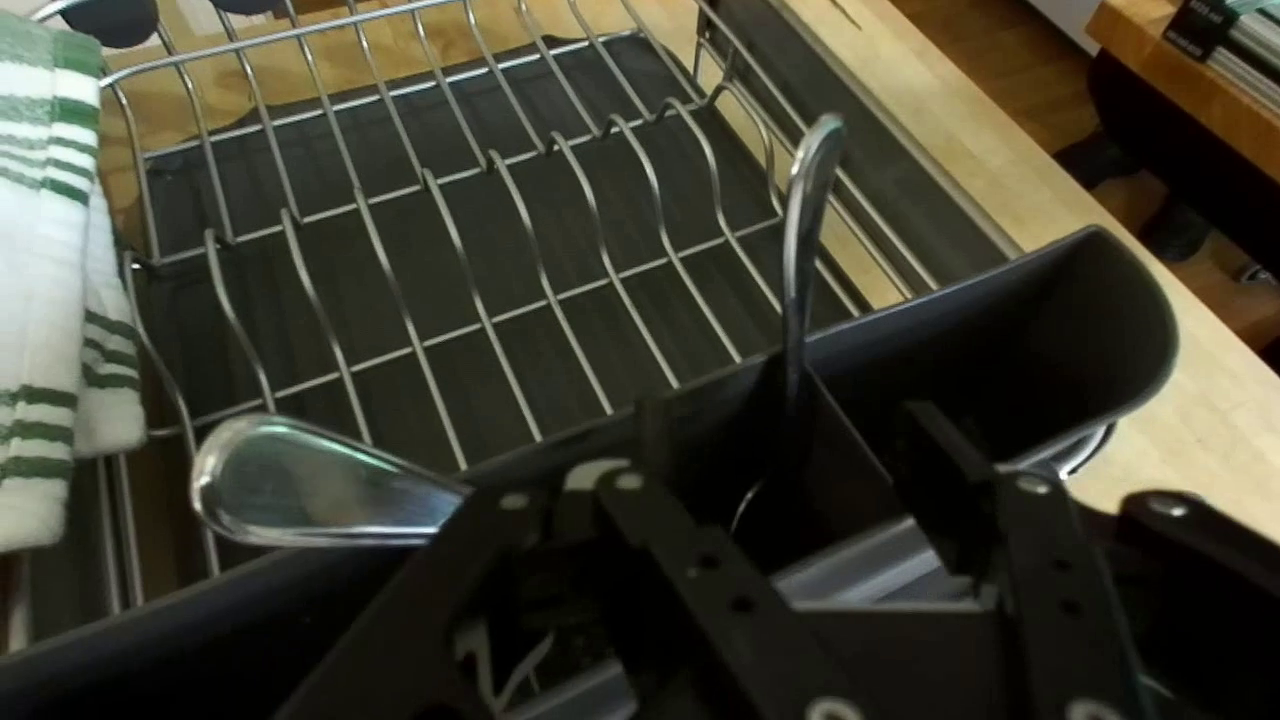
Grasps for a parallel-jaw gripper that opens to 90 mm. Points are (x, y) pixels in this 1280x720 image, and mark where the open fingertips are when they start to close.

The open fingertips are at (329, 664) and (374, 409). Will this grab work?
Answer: Yes

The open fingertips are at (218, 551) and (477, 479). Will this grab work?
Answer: Yes

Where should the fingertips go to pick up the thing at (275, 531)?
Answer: [[347, 422], [371, 614]]

